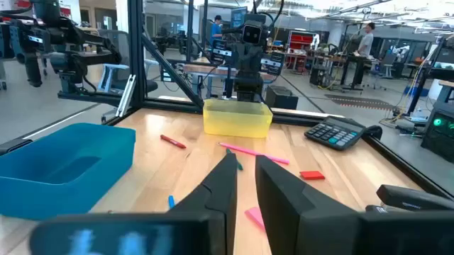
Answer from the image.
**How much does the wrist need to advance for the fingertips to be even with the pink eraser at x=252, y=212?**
0.186 metres

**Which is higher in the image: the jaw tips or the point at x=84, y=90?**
the point at x=84, y=90

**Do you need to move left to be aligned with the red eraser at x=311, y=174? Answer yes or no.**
no

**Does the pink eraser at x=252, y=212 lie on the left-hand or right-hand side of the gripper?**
right

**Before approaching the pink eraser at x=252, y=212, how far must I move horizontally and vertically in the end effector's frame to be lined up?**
right 0.030 metres / down 0.194 metres

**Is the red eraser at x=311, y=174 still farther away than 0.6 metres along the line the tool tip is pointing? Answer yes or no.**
no

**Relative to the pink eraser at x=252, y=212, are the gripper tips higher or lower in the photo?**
higher

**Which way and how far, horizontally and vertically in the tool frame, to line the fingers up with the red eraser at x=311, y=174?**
right 0.164 metres / down 0.206 metres

